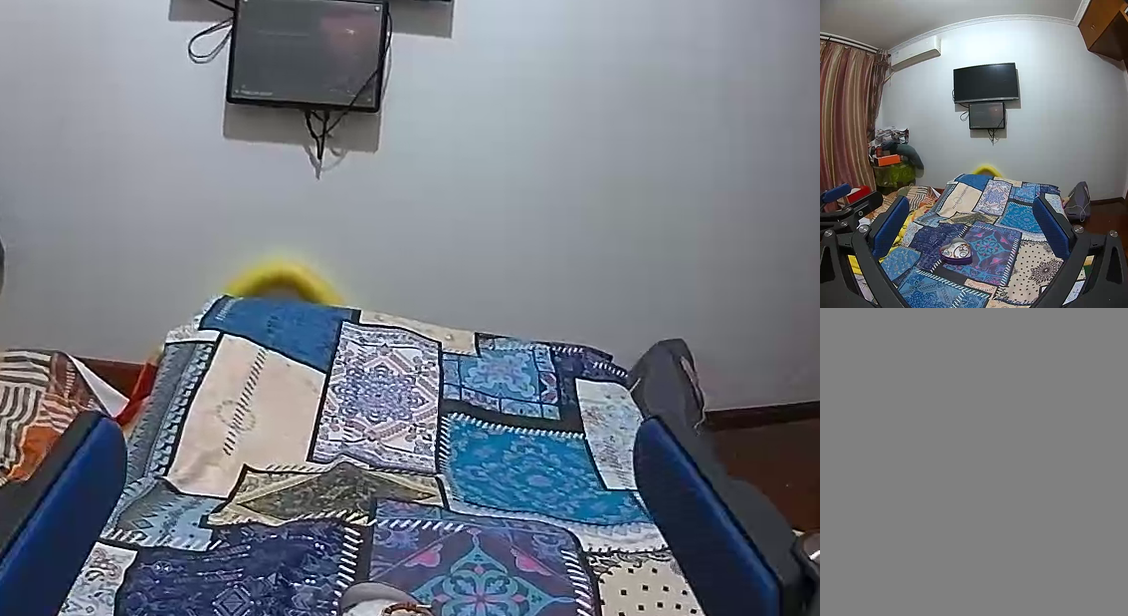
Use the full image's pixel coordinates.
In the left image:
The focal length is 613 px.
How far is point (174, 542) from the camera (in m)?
0.49
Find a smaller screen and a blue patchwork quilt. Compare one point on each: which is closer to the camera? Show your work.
Smaller screen: pixel (307, 53), depth ≈ 147.4 cm
Blue patchwork quilt: pixel (278, 598), depth ≈ 40.7 cm
Comparison: 40.7 < 147.4
Closer to the camera: blue patchwork quilt
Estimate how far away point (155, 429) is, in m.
0.69
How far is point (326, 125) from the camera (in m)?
1.59
